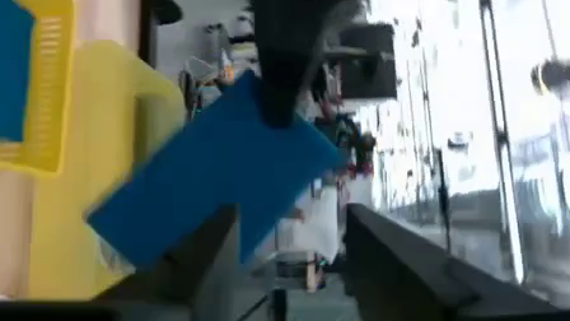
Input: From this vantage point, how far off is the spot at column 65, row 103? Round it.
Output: 1ft
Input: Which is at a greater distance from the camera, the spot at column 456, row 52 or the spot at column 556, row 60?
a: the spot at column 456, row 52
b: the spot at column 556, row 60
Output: a
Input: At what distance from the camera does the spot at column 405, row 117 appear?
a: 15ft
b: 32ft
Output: a
